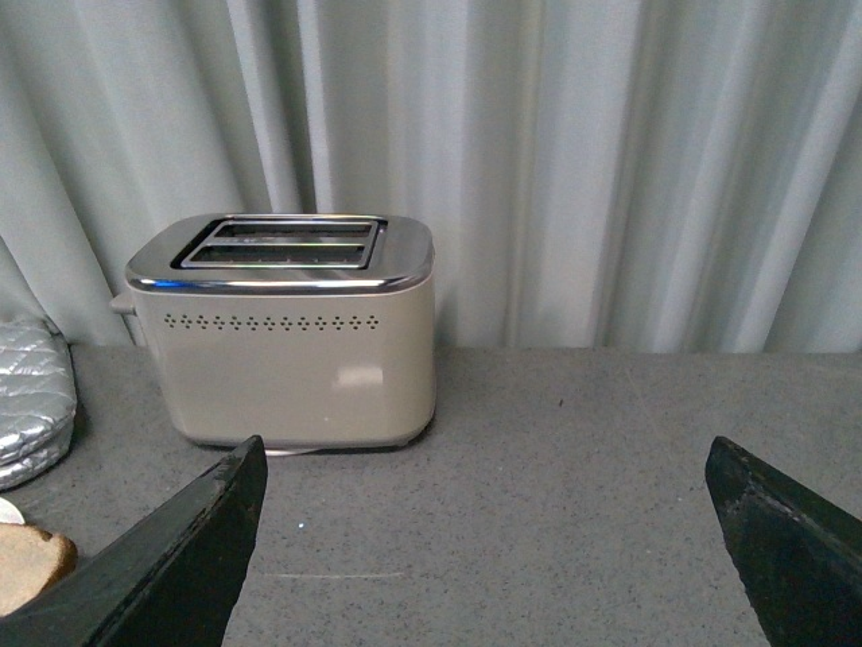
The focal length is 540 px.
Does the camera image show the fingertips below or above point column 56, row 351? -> Below
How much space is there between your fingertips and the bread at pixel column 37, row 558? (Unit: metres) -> About 0.420 metres
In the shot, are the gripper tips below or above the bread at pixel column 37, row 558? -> Above
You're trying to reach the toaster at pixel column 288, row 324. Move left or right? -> Left
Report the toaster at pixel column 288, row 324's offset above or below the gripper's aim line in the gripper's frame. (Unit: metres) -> Down 0.136 metres
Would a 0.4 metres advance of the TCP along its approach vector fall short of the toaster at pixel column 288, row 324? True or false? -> False
